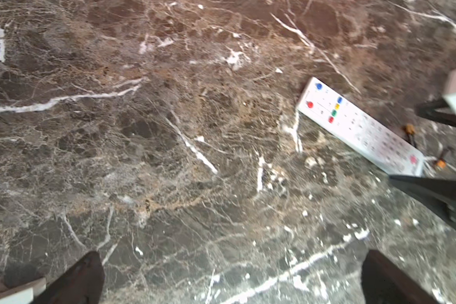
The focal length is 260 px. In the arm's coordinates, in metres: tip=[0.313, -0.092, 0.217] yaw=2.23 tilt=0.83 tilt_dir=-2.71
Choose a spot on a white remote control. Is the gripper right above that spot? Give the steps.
White remote control: at (322, 104)
Spot straight below the gripper: (181, 231)
Offset right in the image ≈ 0.176 m
Offset up in the image ≈ 0.143 m
Image right, in the arm's axes = (cos(yaw), sin(yaw)) = (cos(2.23), sin(2.23)) = (-0.612, 0.790)
Image up, in the arm's axes = (-sin(yaw), cos(yaw)) = (-0.790, -0.612)
Move = offset right × image right + offset up × image up = 0.176 × (-0.612, 0.790) + 0.143 × (-0.790, -0.612) = (-0.221, 0.052) m
New position = tip + move = (0.313, -0.092) + (-0.221, 0.052) = (0.092, -0.040) m
Distance to move = √((-0.221)² + 0.052²) = 0.227 m
Lined up (within 0.02 m)? 0.227 ≥ 0.02, so no
